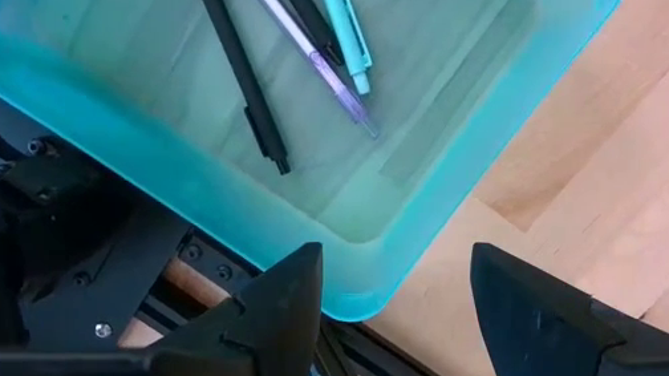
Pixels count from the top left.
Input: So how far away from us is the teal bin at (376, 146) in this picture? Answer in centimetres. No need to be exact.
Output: It's about 24 cm away.
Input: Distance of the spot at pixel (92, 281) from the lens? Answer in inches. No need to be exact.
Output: The spot at pixel (92, 281) sits about 10 in away.
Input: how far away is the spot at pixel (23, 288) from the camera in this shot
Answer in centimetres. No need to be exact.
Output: The spot at pixel (23, 288) sits about 19 cm away.
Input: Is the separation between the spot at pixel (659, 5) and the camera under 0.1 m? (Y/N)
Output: N
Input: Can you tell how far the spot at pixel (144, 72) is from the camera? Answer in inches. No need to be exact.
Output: Its depth is about 10 in.
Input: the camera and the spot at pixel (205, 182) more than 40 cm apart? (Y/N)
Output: N
